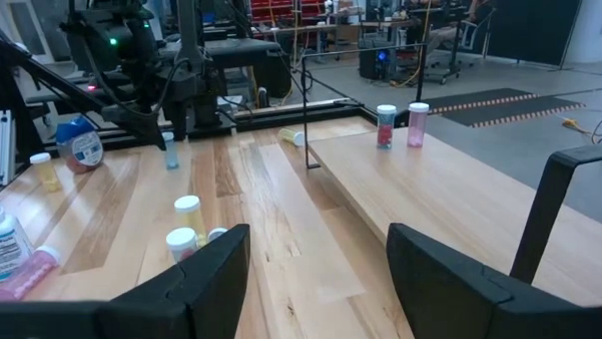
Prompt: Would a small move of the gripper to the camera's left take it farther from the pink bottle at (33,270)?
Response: No.

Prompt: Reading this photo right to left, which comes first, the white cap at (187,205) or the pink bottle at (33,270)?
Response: The white cap.

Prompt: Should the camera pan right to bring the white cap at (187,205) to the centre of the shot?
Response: No.

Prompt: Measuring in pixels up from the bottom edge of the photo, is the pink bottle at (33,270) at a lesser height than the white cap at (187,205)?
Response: Yes.

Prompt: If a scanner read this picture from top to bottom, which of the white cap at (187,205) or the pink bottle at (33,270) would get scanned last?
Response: The pink bottle.

